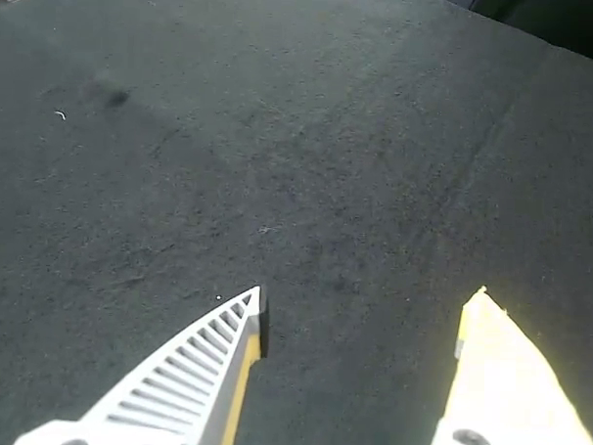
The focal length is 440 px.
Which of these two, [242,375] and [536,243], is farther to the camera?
[536,243]

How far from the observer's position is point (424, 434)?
0.718 feet

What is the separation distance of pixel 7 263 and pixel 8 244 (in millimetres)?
13

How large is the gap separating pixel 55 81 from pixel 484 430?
353 millimetres

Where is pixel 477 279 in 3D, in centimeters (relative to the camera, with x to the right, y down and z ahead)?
(10.6, 3.3, 26.4)

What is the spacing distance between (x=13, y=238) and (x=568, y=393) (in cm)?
31.6

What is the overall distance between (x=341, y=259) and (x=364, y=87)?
14.9 cm

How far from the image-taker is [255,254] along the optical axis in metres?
0.26

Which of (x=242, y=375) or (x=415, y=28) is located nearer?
(x=242, y=375)

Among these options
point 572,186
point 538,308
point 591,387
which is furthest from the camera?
point 572,186

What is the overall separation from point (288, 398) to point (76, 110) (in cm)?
24.1

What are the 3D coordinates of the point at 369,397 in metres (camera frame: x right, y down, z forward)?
(0.037, 0.088, 0.226)

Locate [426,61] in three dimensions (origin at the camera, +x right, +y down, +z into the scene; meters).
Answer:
(0.105, -0.130, 0.362)

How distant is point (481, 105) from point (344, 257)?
173mm

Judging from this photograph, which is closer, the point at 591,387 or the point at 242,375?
the point at 242,375

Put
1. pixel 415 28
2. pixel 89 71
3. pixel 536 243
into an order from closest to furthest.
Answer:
1. pixel 536 243
2. pixel 89 71
3. pixel 415 28

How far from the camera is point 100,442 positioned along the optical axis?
0.07 metres

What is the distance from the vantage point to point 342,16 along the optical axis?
15.17 inches

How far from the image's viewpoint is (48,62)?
33.3 cm

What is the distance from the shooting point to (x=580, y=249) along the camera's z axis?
0.28 m

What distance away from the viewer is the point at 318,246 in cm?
26.8

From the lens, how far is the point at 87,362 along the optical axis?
0.735ft

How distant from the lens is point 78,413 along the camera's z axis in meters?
0.21
